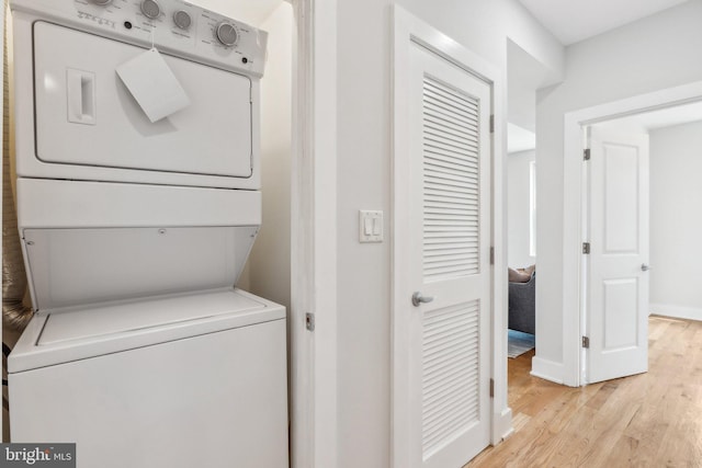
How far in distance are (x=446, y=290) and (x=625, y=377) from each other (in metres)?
2.25

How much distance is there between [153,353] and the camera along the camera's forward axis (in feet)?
2.85

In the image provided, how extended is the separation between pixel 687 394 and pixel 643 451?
3.31 feet

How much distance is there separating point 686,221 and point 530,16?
4106 mm

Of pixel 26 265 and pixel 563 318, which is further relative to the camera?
pixel 563 318

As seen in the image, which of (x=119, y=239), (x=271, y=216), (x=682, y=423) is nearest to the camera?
(x=119, y=239)

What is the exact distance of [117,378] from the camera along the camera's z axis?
0.82 meters

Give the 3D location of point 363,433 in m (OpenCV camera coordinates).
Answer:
(0.05, 0.75, 1.32)

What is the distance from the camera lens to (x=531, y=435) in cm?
201

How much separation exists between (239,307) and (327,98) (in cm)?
75

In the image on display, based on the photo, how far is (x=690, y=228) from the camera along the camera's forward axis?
14.9 ft

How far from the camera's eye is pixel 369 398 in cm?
134

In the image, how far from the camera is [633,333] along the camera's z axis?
2824 mm

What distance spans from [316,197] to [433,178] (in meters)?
0.66

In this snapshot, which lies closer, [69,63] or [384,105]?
[69,63]

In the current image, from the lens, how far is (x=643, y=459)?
1794mm

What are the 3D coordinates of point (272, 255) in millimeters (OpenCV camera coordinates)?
(-350, 98, 1569)

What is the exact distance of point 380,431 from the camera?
54.1 inches

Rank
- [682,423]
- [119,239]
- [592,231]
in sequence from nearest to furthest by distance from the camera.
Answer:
[119,239] → [682,423] → [592,231]

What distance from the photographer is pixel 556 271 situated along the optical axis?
9.04ft

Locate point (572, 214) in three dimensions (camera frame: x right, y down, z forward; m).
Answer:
(1.66, -0.15, 2.65)

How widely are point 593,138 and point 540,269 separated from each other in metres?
1.06
